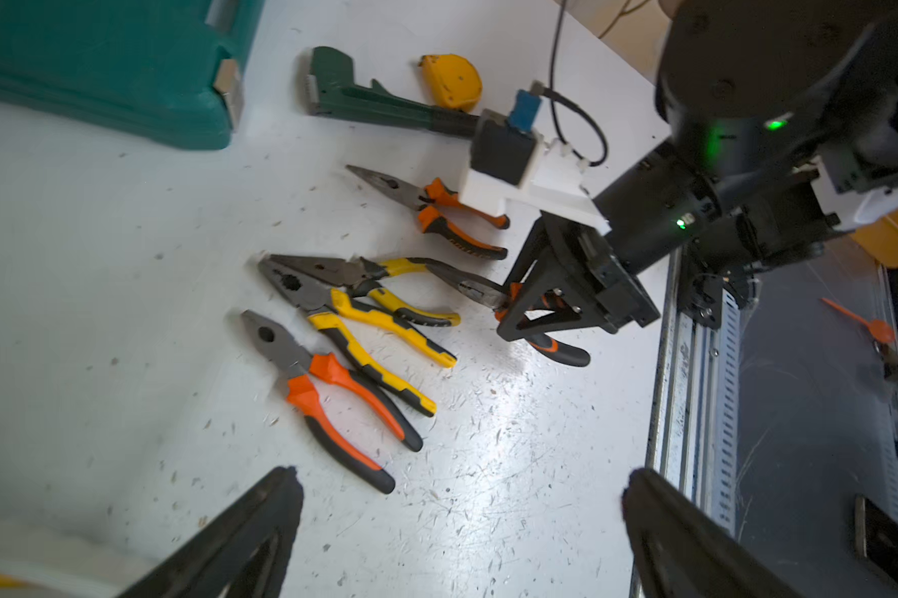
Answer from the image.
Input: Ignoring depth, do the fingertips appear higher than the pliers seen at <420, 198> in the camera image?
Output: no
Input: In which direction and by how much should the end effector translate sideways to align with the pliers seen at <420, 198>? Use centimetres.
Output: left by 4 cm
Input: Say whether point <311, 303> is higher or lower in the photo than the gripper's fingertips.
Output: higher
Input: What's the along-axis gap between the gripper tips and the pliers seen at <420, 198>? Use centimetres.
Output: 26 cm
